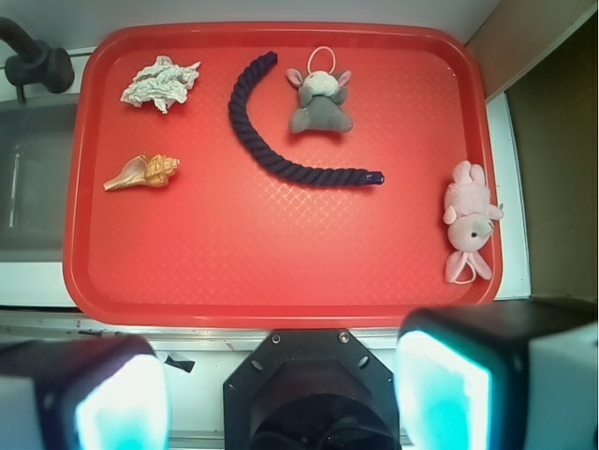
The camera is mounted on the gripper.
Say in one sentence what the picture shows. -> The picture shows a top-down view of a red tray with two small plush toys, a dark rope, a seashell and a crumpled piece of paper spread out on it.
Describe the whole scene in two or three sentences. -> A red tray with rounded corners holds a crumpled piece of whitish paper, a tan seashell, a dark navy piece of twisted rope, a small gray plush animal and a pink plush bunny. The tray sits beside a gray sink-like basin with a dark faucet on the left. Dark gripper parts with two glowing cyan-white areas are visible along the bottom edge.
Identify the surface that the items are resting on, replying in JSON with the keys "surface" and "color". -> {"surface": "tray", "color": "red"}
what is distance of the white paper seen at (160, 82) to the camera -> 11.3 inches
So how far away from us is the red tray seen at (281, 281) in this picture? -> 11.4 inches
